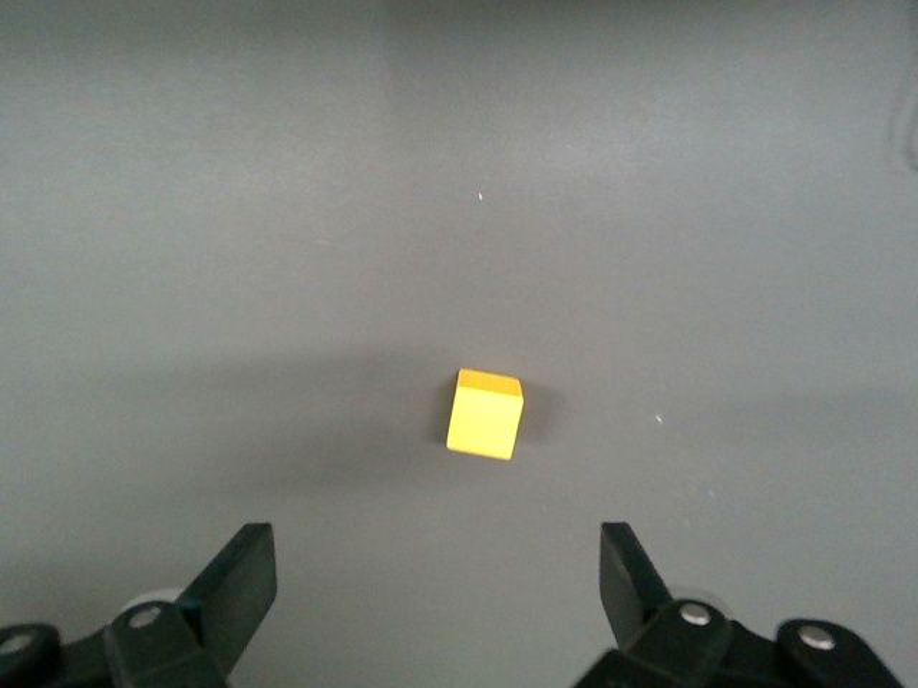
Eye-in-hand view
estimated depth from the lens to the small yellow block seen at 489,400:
40.9cm.
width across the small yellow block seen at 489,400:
4.9cm.
